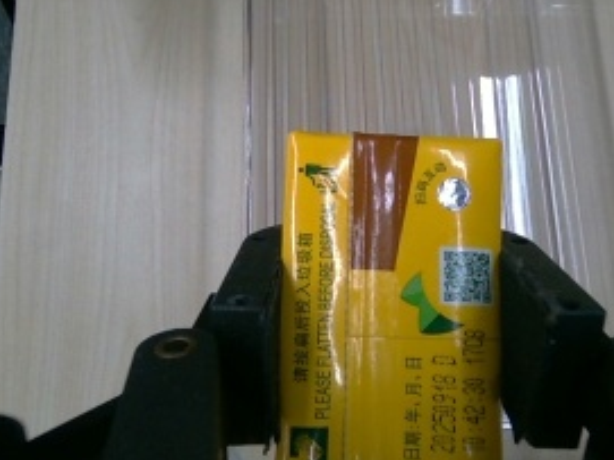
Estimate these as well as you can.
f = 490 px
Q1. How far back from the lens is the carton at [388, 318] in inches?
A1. Around 2.9 in

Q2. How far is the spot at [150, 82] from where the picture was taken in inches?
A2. Around 10.7 in

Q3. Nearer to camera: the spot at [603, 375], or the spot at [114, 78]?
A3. The spot at [603, 375]

